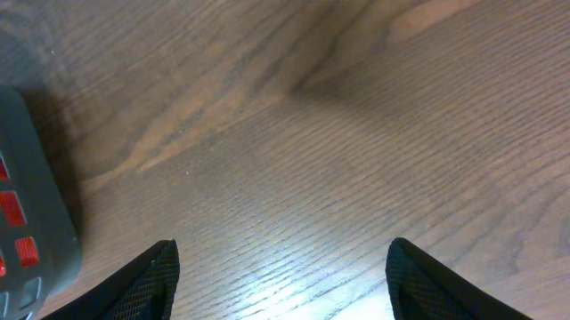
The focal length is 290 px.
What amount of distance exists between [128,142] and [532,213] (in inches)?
12.05

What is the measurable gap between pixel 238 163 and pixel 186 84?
0.077 metres

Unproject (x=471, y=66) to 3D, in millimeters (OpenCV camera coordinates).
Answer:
(132, -65, 200)

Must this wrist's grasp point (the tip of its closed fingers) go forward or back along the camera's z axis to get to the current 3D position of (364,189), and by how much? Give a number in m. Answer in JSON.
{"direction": "forward", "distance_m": 0.116}

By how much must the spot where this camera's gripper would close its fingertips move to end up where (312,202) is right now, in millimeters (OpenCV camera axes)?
(23, -2, 122)

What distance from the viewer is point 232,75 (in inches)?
8.99

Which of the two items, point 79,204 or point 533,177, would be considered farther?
point 79,204

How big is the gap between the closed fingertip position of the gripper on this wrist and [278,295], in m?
0.144

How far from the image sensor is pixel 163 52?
0.783 feet

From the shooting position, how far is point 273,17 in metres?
0.223

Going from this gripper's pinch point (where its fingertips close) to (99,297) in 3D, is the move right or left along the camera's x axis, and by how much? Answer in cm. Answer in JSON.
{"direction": "left", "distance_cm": 4.4}

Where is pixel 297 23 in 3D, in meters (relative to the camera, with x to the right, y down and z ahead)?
(0.012, -0.103, 0.220)

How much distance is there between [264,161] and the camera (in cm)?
22.3

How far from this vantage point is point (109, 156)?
24.5cm

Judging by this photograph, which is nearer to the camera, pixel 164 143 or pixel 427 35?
pixel 427 35

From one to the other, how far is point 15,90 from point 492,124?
39.1 centimetres

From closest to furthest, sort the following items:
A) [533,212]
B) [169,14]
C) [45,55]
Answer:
1. [533,212]
2. [169,14]
3. [45,55]

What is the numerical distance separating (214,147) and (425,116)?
159mm

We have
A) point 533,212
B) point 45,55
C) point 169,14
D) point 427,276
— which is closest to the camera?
point 427,276

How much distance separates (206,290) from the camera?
230mm

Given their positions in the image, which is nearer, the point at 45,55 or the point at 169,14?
the point at 169,14

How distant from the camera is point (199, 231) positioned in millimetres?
231

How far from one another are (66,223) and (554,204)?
14.41 inches

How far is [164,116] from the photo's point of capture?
0.238m

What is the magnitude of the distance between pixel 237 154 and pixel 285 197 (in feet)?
0.166

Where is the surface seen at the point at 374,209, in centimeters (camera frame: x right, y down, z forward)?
(6.7, 3.7, 20.9)

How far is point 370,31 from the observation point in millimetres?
211
